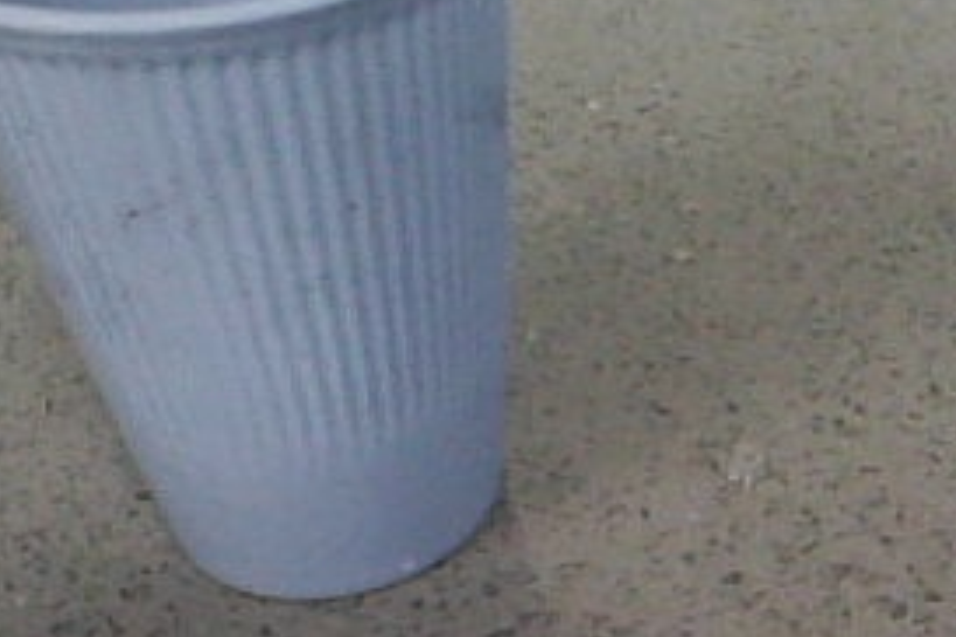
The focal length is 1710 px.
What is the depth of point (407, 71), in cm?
21.9
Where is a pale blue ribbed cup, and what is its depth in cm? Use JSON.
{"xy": [215, 12], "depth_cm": 20.1}
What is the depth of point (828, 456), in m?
0.301
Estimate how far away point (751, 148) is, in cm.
38.9
